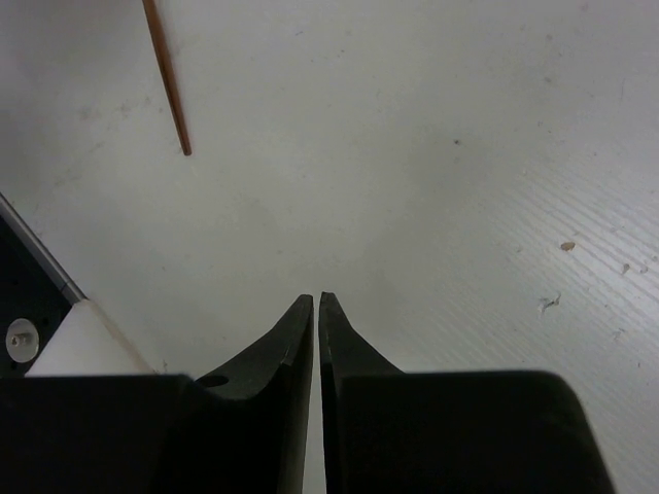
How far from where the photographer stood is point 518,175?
18.9cm

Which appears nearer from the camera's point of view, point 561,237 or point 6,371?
point 561,237

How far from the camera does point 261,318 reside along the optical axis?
0.744 ft

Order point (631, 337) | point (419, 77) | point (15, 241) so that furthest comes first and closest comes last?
point (15, 241), point (419, 77), point (631, 337)

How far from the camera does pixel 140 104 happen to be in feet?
0.856

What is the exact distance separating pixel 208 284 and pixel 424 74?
16.5 cm

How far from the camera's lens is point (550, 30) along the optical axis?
0.616 ft

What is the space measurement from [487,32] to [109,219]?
0.810 feet

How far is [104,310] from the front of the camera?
262 millimetres

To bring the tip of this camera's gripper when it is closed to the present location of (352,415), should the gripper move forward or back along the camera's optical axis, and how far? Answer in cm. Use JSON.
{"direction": "back", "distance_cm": 11.8}

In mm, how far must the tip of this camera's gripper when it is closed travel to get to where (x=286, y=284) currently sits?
76

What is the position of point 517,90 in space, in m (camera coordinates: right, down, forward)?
(0.088, -0.076, 0.191)

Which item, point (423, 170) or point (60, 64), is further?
point (60, 64)

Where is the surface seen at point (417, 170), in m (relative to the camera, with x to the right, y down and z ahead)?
(0.043, -0.040, 0.204)

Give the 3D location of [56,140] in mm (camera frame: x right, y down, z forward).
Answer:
(-194, -77, 283)

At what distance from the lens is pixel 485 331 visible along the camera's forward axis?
190 mm

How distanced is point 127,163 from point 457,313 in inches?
8.74

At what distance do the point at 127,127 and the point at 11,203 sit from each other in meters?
0.114

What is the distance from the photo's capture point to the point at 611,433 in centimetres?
17.3

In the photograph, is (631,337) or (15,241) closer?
(631,337)

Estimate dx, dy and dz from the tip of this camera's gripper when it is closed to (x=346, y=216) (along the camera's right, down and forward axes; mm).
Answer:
(13, -37, 65)

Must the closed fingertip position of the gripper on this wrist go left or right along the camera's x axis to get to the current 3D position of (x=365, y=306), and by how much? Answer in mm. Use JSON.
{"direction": "right", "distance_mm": 22}

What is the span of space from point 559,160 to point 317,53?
0.449 ft

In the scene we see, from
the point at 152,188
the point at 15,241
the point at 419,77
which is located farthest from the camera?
the point at 15,241

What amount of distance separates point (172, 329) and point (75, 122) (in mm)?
162

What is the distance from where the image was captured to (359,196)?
0.698 feet

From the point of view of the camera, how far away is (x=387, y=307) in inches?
8.08
